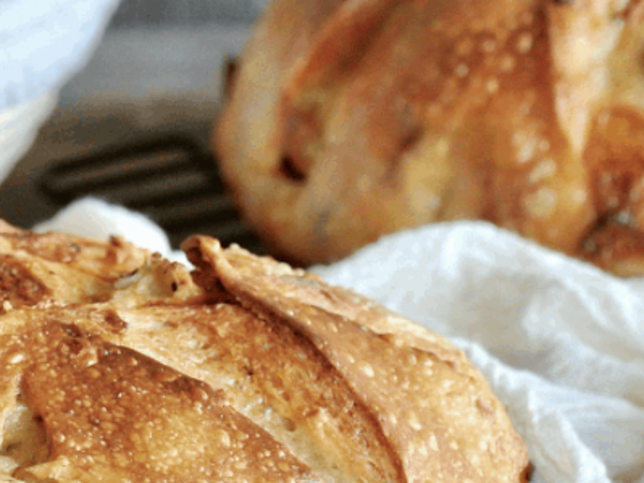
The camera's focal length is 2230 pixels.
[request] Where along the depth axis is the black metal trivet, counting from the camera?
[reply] The range from the camera to the black metal trivet is 0.831 meters.
